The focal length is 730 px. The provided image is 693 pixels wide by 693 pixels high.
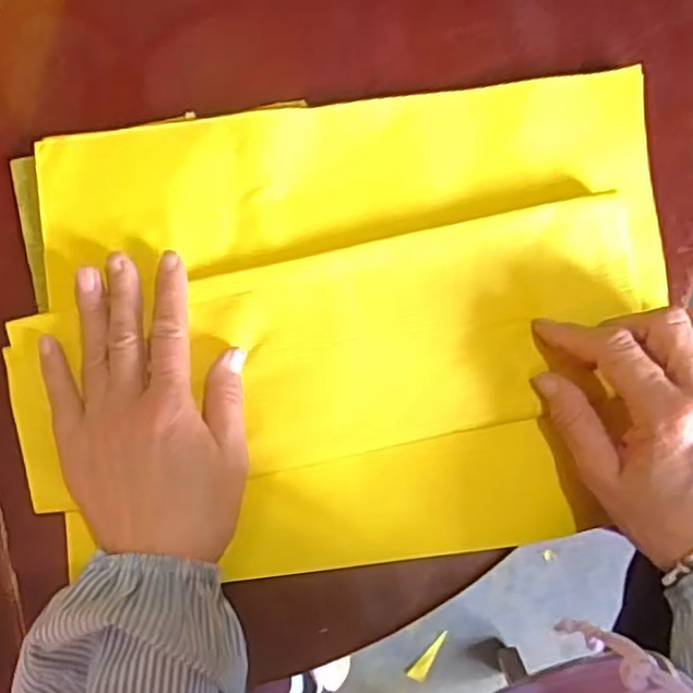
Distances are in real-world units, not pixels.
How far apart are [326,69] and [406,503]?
10.52 inches

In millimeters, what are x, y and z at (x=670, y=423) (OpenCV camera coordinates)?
(154, 39, 368)

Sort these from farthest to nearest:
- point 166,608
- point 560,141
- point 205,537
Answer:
point 560,141
point 205,537
point 166,608

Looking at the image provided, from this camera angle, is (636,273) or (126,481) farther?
(636,273)

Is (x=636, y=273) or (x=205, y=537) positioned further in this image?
(x=636, y=273)

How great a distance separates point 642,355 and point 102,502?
0.283 m

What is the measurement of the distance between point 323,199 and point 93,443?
7.61 inches

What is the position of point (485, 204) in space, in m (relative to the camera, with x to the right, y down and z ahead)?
(0.079, -0.081, 0.456)

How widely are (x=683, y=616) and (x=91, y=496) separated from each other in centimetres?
30.8

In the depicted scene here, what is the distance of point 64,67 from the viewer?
0.454m

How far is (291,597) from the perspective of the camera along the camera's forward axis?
39.6 centimetres

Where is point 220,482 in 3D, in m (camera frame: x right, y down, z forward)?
(-0.065, 0.070, 0.364)

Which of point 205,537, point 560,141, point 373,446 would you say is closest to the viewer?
point 205,537

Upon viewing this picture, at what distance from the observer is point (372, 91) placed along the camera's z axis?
0.471 m

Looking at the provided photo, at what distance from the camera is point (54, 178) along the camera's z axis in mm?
428

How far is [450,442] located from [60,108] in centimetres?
30.7

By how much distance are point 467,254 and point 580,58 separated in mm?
146

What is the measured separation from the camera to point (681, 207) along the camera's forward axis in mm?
473

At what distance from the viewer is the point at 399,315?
1.396 feet

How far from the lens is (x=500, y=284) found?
0.436 metres

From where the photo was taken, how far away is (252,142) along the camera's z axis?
44.5 centimetres

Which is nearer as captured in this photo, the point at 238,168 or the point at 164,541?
the point at 164,541

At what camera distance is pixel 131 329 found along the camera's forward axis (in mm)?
390
